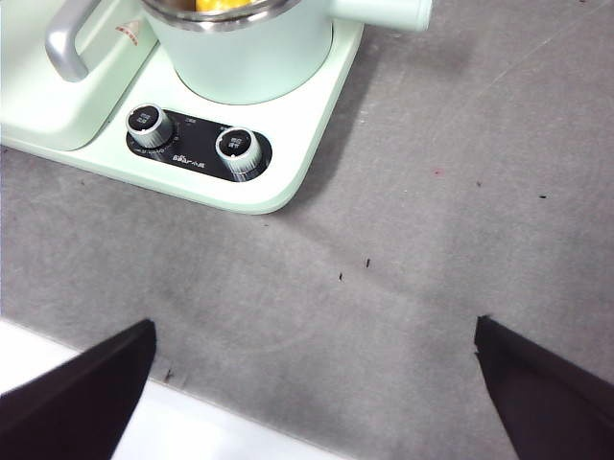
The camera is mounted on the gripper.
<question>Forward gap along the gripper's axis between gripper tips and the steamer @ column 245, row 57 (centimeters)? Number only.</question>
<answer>26.0</answer>
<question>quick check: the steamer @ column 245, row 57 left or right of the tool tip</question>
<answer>left</answer>
